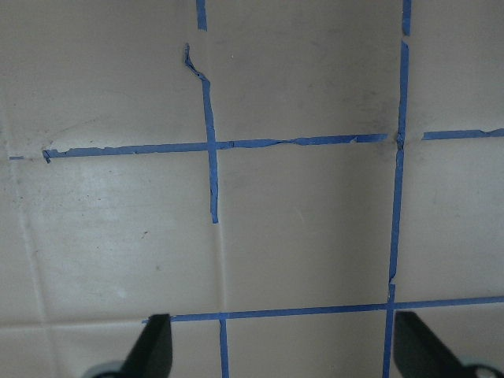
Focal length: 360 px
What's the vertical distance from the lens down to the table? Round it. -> 45 cm
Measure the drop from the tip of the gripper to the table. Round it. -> 31 cm
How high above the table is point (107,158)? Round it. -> 0 cm
